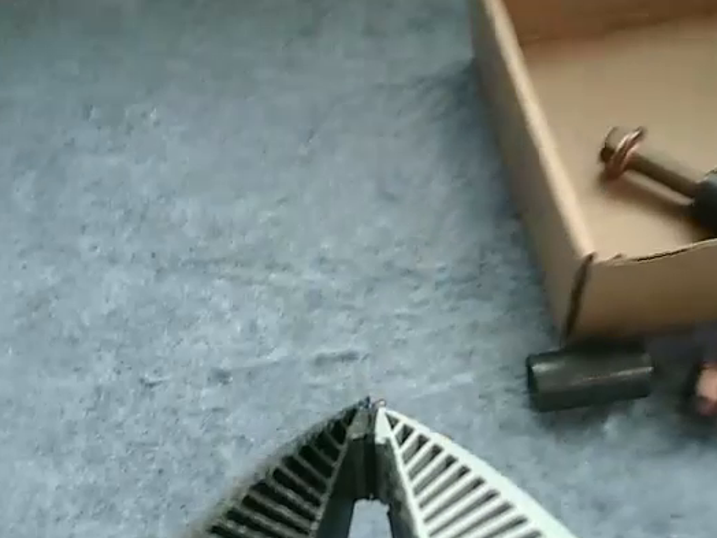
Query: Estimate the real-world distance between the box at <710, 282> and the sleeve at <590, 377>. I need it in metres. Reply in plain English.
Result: I get 0.044 m.
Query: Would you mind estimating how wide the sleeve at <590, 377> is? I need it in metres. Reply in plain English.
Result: 0.017 m wide.
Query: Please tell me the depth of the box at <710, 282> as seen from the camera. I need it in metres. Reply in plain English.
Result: Roughly 0.180 m.
